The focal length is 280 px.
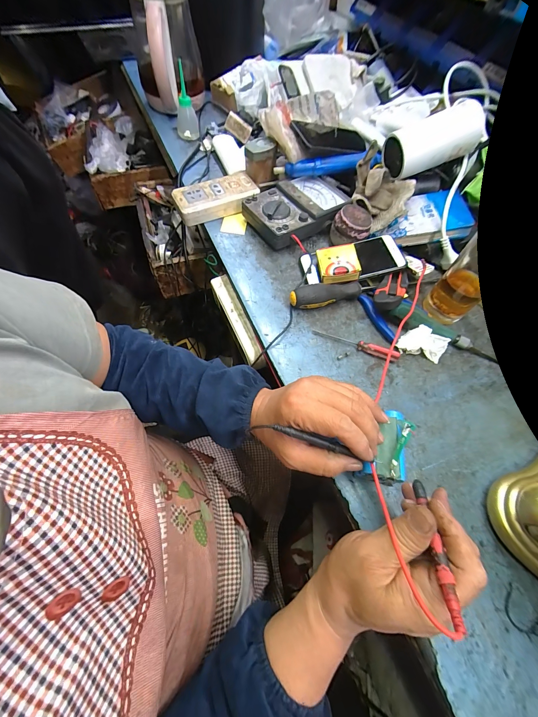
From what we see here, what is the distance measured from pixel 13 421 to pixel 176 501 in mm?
193

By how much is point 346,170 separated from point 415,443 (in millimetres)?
490

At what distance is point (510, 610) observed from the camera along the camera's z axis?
0.26m

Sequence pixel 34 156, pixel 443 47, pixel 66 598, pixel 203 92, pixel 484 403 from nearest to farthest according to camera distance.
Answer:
pixel 66 598 → pixel 484 403 → pixel 34 156 → pixel 443 47 → pixel 203 92

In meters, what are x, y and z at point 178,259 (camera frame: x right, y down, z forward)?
(-0.191, -0.209, 0.589)

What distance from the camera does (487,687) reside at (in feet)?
0.77

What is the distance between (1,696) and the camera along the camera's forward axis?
0.14 meters

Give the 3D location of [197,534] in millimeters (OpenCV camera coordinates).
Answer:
(-79, 196, 309)

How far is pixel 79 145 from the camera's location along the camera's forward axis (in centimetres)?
96.9

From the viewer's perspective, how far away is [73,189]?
1.50 m

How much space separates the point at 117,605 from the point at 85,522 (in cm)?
7.3

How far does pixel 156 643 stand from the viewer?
0.21 meters

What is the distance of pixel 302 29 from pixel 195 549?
1.13m

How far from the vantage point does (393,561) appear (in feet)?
0.68

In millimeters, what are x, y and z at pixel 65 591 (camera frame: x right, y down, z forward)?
(-117, 134, 160)

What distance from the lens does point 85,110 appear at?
1.04m

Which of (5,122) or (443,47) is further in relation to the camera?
(443,47)

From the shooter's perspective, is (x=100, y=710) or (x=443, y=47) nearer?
(x=100, y=710)

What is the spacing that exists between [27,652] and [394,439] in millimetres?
304

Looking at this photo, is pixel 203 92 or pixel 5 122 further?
pixel 203 92

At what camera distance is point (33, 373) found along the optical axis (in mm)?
195

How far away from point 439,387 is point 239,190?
0.47 m

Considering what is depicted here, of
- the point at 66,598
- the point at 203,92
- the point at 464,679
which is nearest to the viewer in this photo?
the point at 66,598
